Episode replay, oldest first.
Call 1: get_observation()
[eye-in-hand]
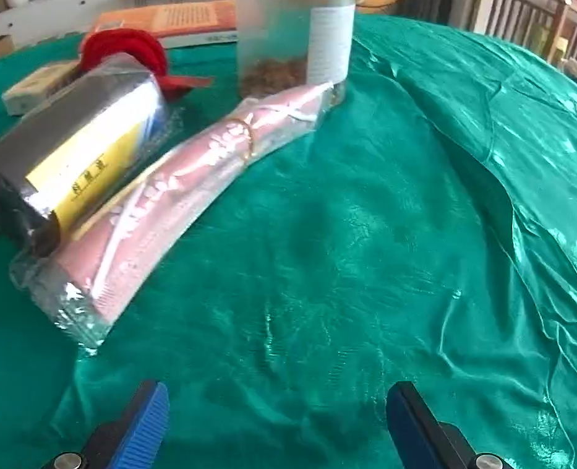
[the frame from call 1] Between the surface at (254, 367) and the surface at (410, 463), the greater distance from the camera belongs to the surface at (254, 367).
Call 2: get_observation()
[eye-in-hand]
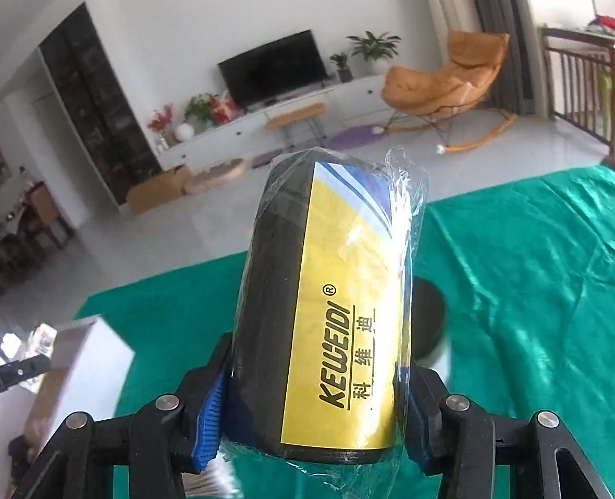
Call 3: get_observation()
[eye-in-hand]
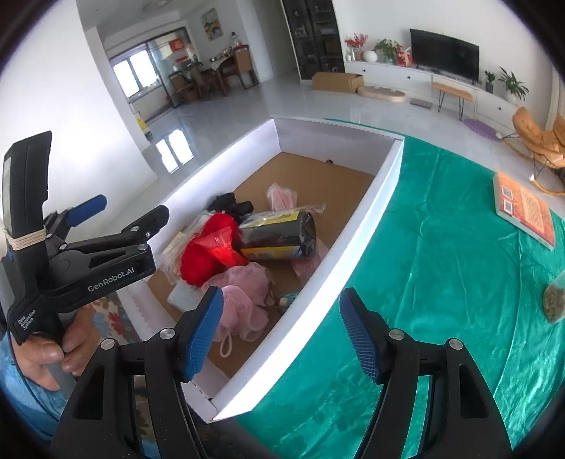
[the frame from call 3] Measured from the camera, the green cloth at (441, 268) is 9.8 inches away.
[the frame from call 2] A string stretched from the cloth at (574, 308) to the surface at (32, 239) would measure 180.5 inches.
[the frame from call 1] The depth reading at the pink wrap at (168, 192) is 5.6 inches.
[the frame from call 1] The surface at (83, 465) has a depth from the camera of 2.4 inches.
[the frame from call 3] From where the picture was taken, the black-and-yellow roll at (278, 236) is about 11.1 inches away.
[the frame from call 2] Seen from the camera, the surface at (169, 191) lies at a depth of 104.6 inches.
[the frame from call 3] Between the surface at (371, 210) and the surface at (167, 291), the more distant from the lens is the surface at (167, 291).
